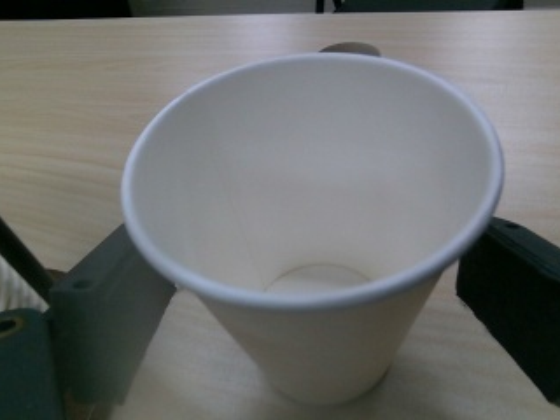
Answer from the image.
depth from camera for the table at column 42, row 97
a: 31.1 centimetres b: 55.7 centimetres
a
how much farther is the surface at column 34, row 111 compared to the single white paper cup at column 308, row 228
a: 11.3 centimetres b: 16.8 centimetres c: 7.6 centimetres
b
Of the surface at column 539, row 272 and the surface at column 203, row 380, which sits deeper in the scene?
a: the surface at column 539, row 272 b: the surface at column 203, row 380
b
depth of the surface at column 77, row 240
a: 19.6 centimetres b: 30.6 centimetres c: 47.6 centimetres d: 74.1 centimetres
a
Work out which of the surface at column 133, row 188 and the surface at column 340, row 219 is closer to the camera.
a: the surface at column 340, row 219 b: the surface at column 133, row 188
b
